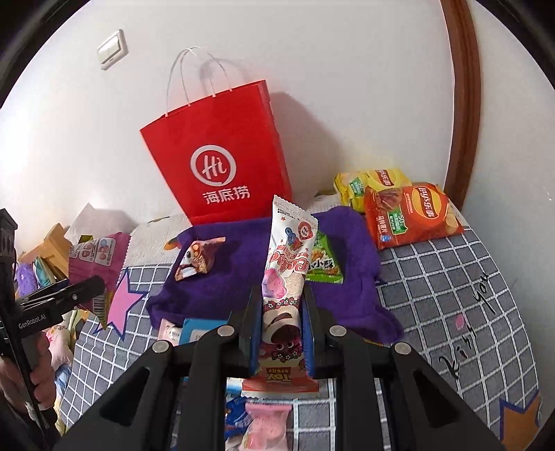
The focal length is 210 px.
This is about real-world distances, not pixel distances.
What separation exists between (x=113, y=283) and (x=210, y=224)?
274 millimetres

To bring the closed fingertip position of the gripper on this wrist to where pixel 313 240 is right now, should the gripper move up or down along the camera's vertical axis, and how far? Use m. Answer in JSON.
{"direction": "up", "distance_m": 0.034}

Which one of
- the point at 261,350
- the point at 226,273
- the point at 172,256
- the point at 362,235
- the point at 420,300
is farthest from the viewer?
the point at 172,256

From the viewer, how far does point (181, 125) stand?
0.944 feet

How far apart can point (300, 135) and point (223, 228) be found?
25.6 centimetres

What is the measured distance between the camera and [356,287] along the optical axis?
28.4cm

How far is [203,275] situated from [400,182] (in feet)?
1.424

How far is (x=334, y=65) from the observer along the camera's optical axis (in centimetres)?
31.5

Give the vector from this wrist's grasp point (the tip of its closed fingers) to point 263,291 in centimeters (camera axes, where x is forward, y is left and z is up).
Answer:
(-1.9, 1.1, 0.7)

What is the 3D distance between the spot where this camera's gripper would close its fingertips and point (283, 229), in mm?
40

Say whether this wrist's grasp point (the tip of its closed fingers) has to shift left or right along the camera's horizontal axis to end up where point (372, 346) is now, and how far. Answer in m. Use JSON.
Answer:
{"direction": "right", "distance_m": 0.035}

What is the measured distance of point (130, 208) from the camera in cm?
54.4

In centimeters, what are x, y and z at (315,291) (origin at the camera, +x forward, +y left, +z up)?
(30.8, -4.9, -8.2)

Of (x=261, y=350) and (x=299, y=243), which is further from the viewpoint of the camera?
(x=299, y=243)

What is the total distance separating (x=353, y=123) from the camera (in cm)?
40.1

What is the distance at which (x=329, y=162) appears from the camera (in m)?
0.468

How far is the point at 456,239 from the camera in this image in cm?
30.7

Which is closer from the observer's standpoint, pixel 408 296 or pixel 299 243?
pixel 299 243

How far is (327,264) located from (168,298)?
26.3 cm

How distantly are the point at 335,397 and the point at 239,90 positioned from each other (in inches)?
16.90

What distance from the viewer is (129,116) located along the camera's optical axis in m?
0.357

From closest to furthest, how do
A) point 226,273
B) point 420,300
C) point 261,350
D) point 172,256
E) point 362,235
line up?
point 261,350 → point 420,300 → point 362,235 → point 226,273 → point 172,256

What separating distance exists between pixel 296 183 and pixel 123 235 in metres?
0.404

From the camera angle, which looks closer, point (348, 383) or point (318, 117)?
point (348, 383)

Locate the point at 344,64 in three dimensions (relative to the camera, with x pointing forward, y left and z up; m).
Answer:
(0.310, -0.124, 0.343)

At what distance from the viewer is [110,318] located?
32.8 centimetres

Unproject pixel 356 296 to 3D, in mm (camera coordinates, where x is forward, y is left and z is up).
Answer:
(274, -102, -83)
